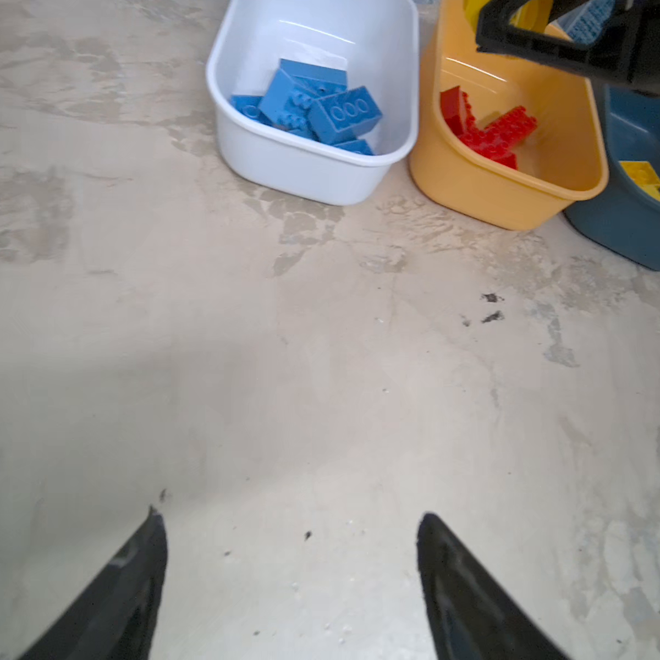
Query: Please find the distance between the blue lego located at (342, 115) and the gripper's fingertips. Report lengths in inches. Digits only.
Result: 12.1
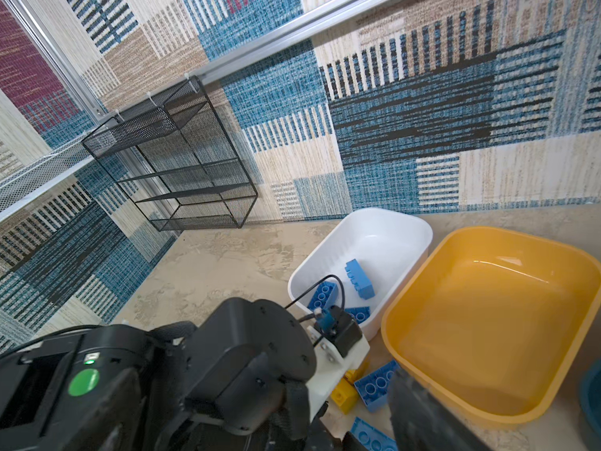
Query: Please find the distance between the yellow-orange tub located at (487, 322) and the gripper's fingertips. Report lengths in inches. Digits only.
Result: 16.3
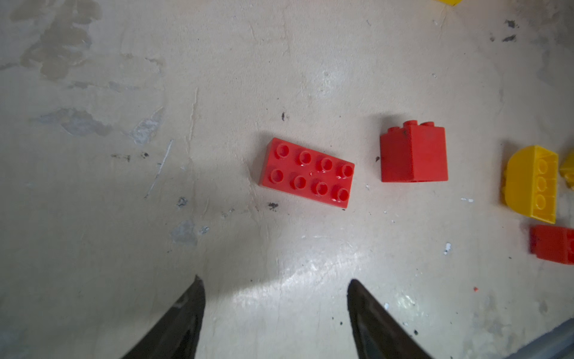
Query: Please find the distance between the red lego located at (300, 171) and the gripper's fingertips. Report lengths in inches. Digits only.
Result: 2.8
